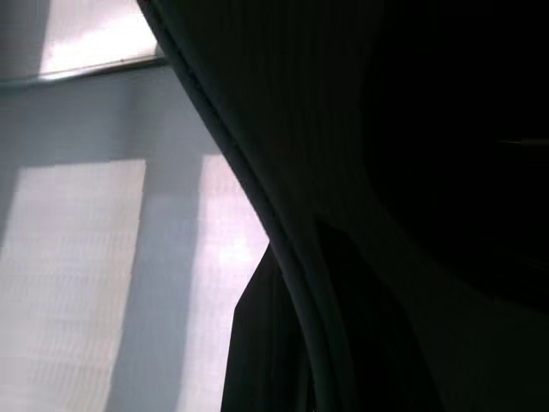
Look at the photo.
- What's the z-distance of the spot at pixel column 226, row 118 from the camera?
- 64 mm.
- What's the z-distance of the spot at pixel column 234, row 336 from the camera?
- 64 mm.
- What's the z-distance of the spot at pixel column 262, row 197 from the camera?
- 61 mm.
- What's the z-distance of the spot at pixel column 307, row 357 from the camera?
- 64 mm.
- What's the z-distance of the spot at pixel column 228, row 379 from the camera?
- 62 mm.
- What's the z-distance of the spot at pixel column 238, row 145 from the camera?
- 64 mm.
